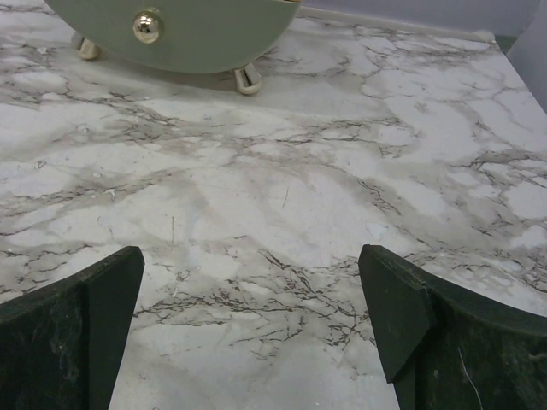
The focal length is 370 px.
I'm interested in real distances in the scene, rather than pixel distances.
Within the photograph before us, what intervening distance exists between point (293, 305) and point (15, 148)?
0.748 ft

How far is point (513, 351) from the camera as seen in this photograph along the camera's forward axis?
0.198 feet

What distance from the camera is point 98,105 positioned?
0.998ft

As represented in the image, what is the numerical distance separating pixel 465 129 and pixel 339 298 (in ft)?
0.758

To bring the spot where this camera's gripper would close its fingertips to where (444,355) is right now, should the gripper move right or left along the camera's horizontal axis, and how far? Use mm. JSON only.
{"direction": "right", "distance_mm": 48}

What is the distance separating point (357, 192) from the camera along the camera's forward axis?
0.933 feet

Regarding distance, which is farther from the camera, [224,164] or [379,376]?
[224,164]

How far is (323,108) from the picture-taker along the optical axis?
13.50 inches

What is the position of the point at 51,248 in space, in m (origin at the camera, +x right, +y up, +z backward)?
(-0.134, -0.026, -0.221)

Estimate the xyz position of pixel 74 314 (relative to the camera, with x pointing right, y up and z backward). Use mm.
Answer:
(-52, -29, -95)

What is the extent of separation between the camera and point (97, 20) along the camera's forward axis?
29.1cm

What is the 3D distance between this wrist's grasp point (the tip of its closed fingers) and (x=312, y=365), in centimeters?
9.0

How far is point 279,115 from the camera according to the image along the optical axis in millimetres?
328

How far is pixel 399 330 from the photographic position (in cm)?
11.3

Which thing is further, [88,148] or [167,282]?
[88,148]

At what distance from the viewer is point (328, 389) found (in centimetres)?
19.4

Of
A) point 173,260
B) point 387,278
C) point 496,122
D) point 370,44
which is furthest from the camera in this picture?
point 370,44

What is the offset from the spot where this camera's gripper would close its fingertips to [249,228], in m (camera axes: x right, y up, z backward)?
(-0.008, 0.003, -0.101)

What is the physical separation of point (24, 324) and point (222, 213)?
0.592ft

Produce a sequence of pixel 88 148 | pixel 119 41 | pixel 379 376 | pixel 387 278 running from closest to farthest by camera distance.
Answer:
1. pixel 387 278
2. pixel 379 376
3. pixel 88 148
4. pixel 119 41

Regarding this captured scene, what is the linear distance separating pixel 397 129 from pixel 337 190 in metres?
0.104

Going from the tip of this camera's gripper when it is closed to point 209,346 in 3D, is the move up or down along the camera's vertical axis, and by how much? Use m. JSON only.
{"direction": "down", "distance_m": 0.057}

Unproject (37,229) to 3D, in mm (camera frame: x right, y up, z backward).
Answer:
(-148, -15, -227)

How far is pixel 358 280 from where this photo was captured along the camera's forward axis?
23.7 centimetres

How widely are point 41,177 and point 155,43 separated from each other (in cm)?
13.6

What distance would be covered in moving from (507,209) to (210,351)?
0.252m

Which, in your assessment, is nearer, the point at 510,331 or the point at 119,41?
the point at 510,331
